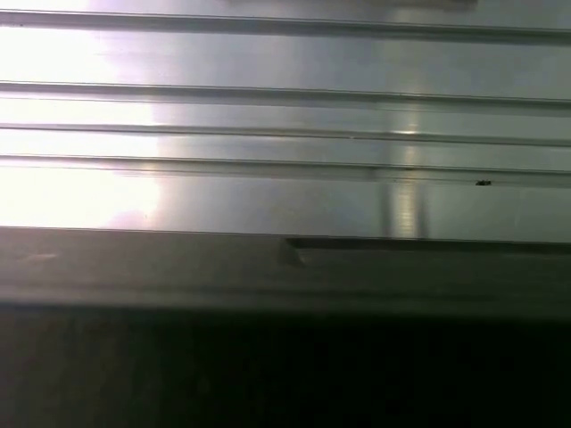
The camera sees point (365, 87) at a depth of 19.4 cm.
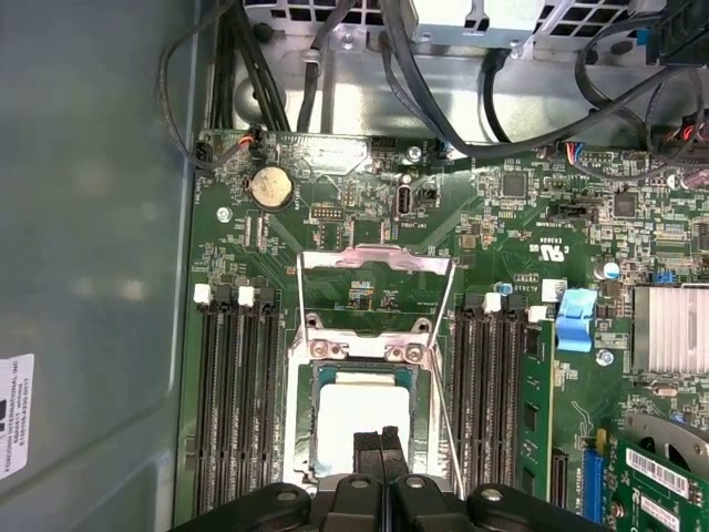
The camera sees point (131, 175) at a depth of 16.4 cm.
